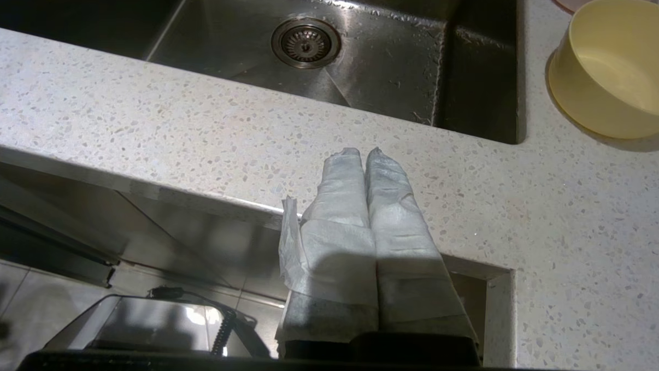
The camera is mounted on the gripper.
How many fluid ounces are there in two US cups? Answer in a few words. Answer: 16 fluid ounces
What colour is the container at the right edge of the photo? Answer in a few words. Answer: Pale yellow
Could you figure out which of pixel x=274, y=4 and pixel x=525, y=104 is farther away? Return JSON. Answer: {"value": "pixel x=274, y=4"}
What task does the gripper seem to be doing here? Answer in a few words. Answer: Unclear; it's empty, over a kitchen counter
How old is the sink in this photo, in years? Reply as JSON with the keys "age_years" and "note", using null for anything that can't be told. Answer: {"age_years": null, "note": "The photo doesn't show how old the sink is."}
Tell me the distance from the camera to the yellow-green bowl seen at x=615, y=68. (Unit: centimeters) A rough figure will do. Return JSON. Answer: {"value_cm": 31}
